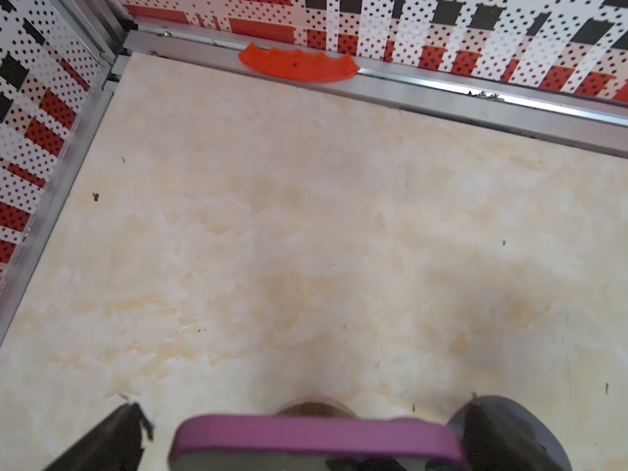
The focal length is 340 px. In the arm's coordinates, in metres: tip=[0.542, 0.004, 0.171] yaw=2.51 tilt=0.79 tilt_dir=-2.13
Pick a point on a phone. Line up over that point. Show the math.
Phone: at (314, 437)
Where the gripper would land: (298, 427)
Error right in the image ≈ 0.005 m
Error up in the image ≈ 0.001 m
Image right, in the arm's axes = (cos(yaw), sin(yaw)) = (cos(2.51), sin(2.51)) = (-0.807, 0.590)
Image up, in the arm's axes = (-sin(yaw), cos(yaw)) = (-0.590, -0.807)
Move = error right × image right + error up × image up = 0.005 × (-0.807, 0.590) + 0.001 × (-0.590, -0.807) = (-0.005, 0.002) m
New position = tip + move = (0.542, 0.004) + (-0.005, 0.002) = (0.537, 0.006) m
Length of the move = √((-0.005)² + 0.002²) = 0.005 m
Lined up already (within 0.02 m)? 0.005 < 0.02, so yes
